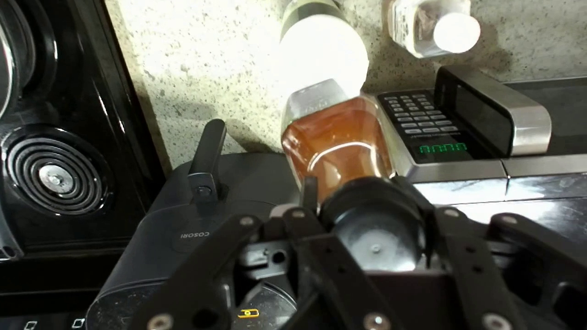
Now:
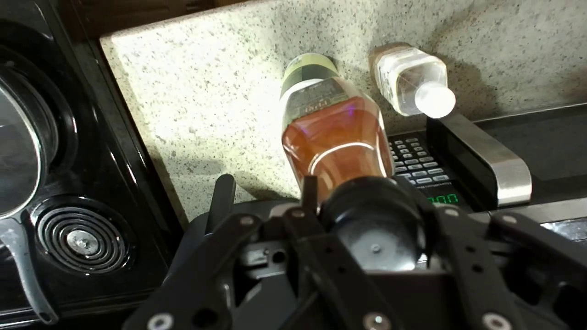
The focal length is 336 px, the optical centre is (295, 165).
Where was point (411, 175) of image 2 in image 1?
[416, 124]
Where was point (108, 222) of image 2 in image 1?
[87, 161]
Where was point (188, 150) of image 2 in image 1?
[178, 90]
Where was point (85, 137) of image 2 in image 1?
[67, 62]
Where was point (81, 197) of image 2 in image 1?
[59, 129]
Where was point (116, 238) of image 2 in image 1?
[94, 179]
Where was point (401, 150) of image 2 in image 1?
[407, 103]
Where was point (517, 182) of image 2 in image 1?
[536, 130]
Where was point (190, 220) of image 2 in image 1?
[173, 168]
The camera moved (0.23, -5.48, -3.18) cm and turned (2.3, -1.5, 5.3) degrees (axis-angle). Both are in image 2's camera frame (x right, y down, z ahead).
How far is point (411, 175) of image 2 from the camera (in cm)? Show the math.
In image 1: (416, 124)
Lens distortion: small
Without the rotation = (416, 124) rotated by (-2.3, 1.5, -5.3) degrees = (422, 126)
Shift in y = 126 − 175 = -49 px
Pixels from centre = 126 − 165 = -39 px
Depth = (focal length × move down − pixels from centre × move ahead) ÷ shift = (336 × (-5.48) − (-39) × (-3.18)) ÷ (-49) = (-1841.28 − 124.02) ÷ (-49) = -1965.3 ÷ (-49) = 40.1 cm
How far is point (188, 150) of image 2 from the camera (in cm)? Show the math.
In image 1: (178, 90)
Lens distortion: small
Without the rotation = (178, 90) rotated by (-2.3, 1.5, -5.3) degrees = (183, 115)
Shift in y = 115 − 150 = -35 px
Pixels from centre = 115 − 165 = -50 px
Depth = (focal length × move down − pixels from centre × move ahead) ÷ shift = (336 × (-5.48) − (-50) × (-3.18)) ÷ (-35) = (-1841.28 − 159) ÷ (-35) = -2000.28 ÷ (-35) = 57.2 cm
